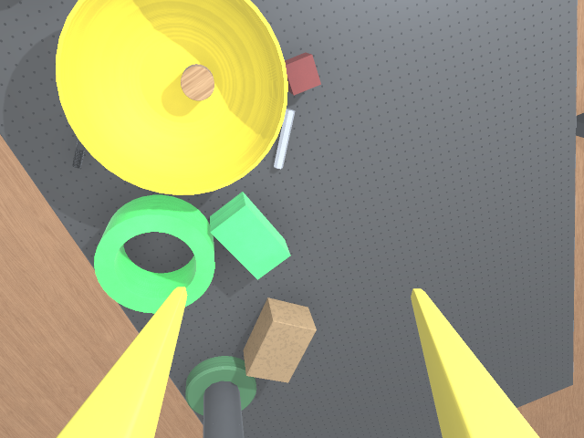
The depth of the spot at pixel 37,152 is 37.7 centimeters.
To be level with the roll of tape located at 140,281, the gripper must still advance 20.8 centimeters.
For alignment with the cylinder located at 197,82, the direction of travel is left.
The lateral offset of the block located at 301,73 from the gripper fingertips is 0.2 centimeters to the right.
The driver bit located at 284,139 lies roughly 29.8 centimeters from the fingertips.
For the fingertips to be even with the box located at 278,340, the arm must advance 19.9 centimeters.
